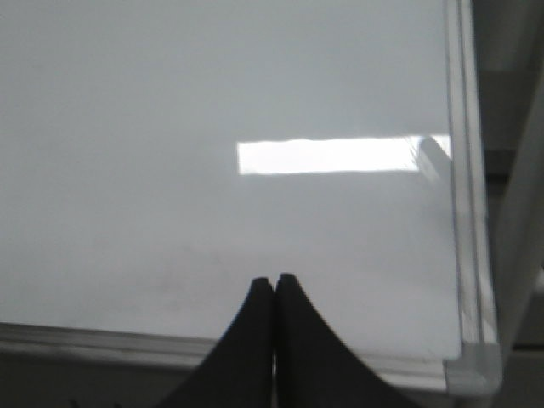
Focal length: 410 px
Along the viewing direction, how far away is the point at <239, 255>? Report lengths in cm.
27.6

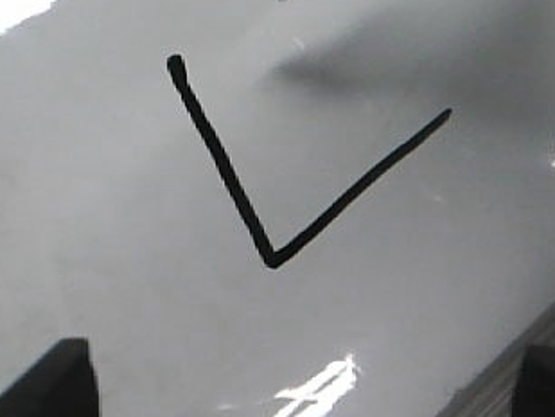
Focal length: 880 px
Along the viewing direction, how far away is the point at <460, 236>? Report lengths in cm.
24.3

